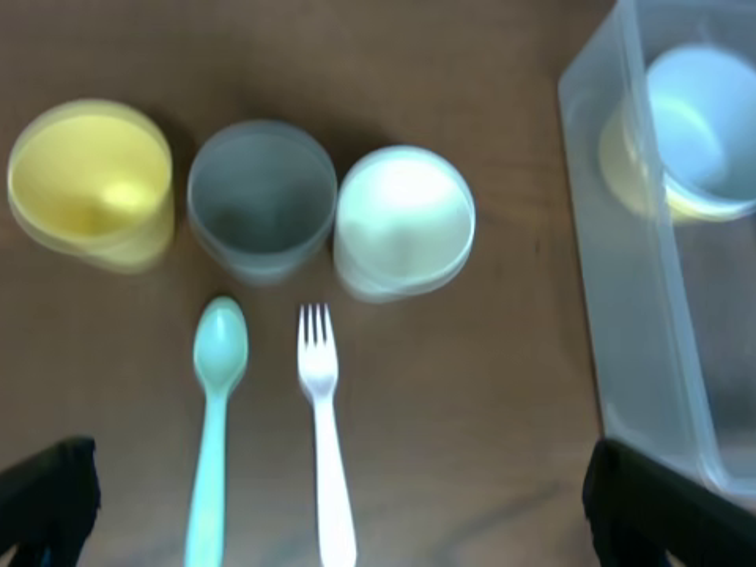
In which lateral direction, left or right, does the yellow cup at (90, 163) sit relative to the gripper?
Left.

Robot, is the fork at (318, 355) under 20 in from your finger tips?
Yep.

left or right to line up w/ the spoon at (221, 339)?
Left.

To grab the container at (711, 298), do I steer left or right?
Right.

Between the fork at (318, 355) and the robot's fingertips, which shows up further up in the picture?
The fork at (318, 355).

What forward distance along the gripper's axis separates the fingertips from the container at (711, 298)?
~10.9 in.

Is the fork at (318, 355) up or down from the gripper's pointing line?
Down.

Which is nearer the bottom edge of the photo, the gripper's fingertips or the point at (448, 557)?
The point at (448, 557).

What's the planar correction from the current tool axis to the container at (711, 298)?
Right 11.4 in / down 4.3 in.

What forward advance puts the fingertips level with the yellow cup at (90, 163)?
~9.1 in.

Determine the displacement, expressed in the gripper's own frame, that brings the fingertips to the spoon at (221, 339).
Left 2.8 in / down 3.9 in / forward 7.9 in.

